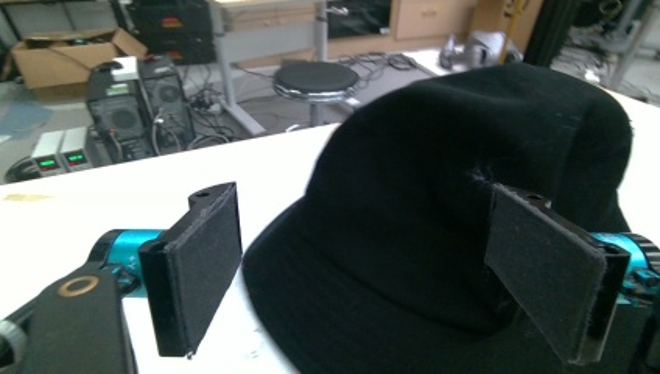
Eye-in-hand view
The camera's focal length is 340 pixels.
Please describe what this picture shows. A black bucket-style hat rests on a white table in front of an open two-jaw gripper, with a stool, a cardboard box and electronic equipment in the cluttered room behind.
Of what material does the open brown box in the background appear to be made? Cardboard
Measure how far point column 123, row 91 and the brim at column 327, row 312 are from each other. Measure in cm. Around 141.2cm
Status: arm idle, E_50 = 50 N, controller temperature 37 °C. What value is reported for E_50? 50 N
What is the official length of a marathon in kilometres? 42.195 kilometres
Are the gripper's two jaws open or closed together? The gripper's two jaws are open, with a wide gap between them.
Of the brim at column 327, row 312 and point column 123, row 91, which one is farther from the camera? Point column 123, row 91
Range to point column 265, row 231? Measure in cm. Around 27.1cm
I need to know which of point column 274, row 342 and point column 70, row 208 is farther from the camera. Point column 70, row 208
